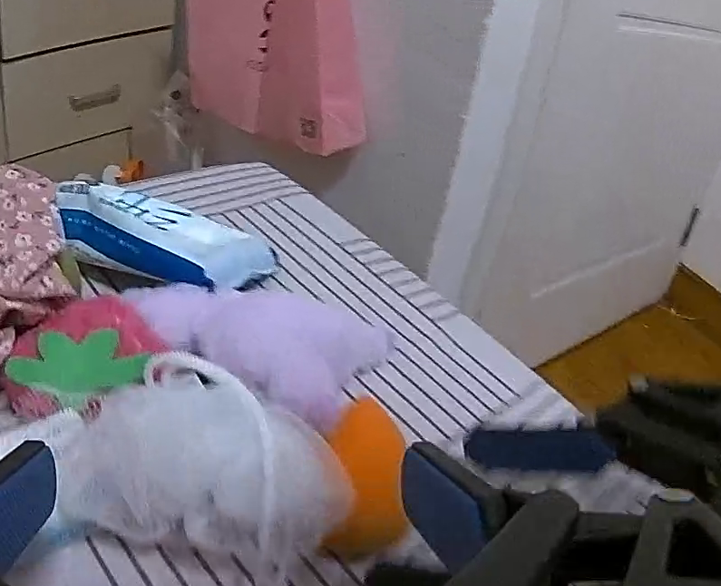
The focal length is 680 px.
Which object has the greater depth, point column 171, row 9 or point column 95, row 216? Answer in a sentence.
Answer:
Point column 171, row 9 is further away.
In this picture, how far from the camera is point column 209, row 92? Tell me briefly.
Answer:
Close to 1009 millimetres.
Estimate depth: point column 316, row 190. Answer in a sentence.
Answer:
The depth is 1039 millimetres.
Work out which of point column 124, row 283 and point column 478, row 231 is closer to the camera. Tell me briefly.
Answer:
point column 124, row 283
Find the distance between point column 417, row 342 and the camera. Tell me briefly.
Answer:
Close to 334 millimetres.
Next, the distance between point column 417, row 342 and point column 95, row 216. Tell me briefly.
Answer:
approx 168 millimetres
